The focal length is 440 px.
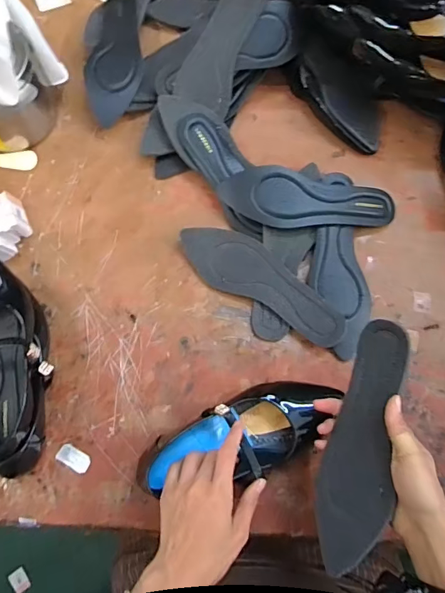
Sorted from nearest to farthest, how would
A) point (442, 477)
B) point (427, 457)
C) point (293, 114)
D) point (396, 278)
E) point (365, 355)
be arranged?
1. point (427, 457)
2. point (365, 355)
3. point (442, 477)
4. point (396, 278)
5. point (293, 114)

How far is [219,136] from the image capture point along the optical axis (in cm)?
59.4

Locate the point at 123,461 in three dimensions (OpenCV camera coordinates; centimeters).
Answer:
(-11.7, 19.5, 52.1)

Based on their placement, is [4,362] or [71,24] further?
[71,24]

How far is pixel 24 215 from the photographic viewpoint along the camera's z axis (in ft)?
1.962

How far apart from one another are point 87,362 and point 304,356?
0.270 metres

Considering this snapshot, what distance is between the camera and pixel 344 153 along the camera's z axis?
61.4cm

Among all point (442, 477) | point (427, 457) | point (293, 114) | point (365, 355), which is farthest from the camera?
point (293, 114)

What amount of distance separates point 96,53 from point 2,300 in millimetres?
369

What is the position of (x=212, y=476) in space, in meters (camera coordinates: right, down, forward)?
(-0.010, 0.174, 0.427)

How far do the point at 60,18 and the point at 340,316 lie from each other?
626 mm

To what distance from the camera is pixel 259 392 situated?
1.765 ft

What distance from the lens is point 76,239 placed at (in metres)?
0.594

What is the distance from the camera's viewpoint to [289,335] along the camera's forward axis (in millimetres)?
556

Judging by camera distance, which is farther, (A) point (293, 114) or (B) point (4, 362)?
(A) point (293, 114)

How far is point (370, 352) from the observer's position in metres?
0.442

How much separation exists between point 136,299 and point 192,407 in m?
0.152

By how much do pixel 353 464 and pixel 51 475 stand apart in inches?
13.52

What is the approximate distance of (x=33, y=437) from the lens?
491 mm

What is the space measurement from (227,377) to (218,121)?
0.345 m

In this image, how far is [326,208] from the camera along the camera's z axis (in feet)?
1.854

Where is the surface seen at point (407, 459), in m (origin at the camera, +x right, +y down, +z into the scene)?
(0.165, 0.146, 0.393)

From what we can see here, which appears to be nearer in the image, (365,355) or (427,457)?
(427,457)
